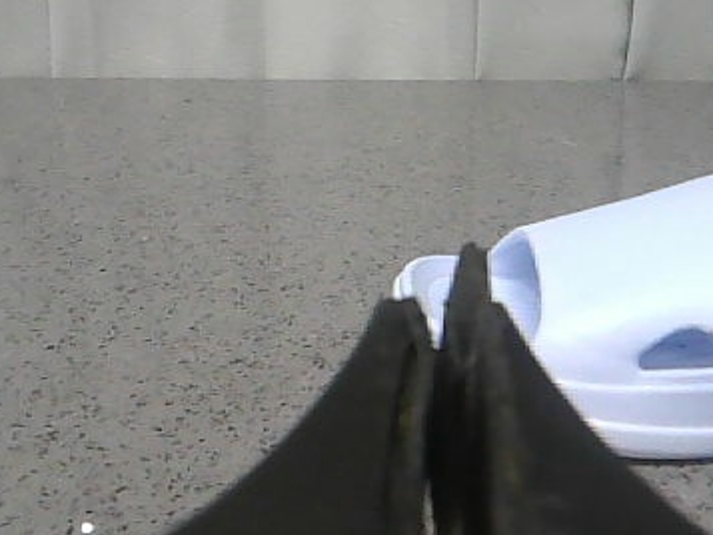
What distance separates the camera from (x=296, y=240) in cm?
45.0

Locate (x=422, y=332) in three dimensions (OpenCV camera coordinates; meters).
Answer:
(0.008, 0.008, 0.118)

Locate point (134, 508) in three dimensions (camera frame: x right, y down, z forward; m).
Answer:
(-0.059, 0.064, 0.282)

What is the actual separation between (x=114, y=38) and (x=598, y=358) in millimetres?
544

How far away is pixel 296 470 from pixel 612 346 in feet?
0.74

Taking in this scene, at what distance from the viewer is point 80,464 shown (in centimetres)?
30.2

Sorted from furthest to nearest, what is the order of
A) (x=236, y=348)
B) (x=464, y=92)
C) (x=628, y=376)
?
(x=464, y=92), (x=236, y=348), (x=628, y=376)

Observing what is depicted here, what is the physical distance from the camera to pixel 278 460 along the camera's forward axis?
0.277 ft

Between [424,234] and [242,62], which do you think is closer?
[424,234]

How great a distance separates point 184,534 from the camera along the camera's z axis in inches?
2.81

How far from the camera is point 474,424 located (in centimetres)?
9.8

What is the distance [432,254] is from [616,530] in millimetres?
361

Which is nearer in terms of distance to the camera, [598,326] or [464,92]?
[598,326]

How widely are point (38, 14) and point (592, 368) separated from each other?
1.870 ft

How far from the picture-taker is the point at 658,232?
1.046ft

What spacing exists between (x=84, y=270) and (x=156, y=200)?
3.35 inches

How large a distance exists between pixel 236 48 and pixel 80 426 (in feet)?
1.53

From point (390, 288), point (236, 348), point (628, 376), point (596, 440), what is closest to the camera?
point (596, 440)

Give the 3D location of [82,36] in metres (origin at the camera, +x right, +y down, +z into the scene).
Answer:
(-0.202, -0.171, 0.734)

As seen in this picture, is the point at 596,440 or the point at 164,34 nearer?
the point at 596,440

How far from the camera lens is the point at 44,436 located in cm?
31.6

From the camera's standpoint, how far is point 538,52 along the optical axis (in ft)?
2.38

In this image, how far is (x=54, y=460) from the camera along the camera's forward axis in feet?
1.00
